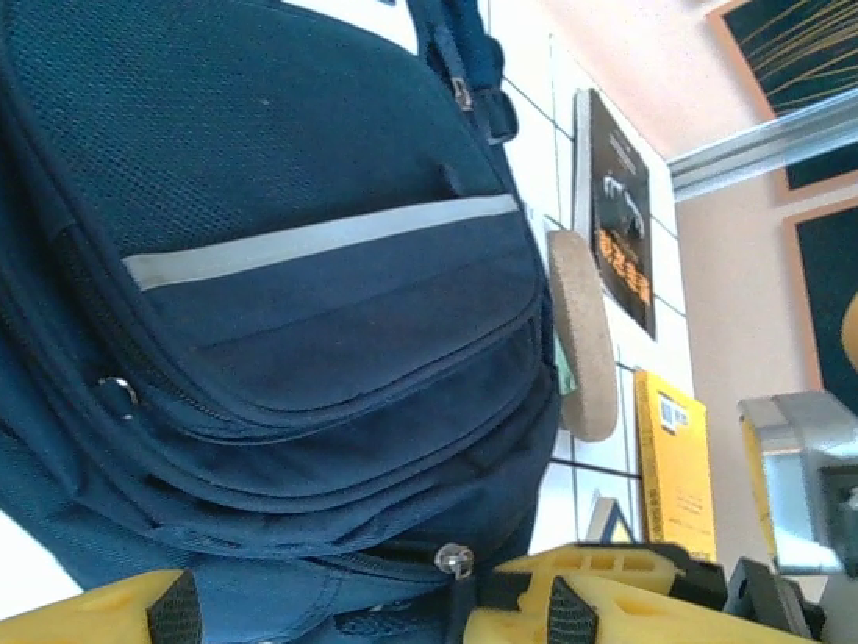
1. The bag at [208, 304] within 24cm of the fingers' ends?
Yes
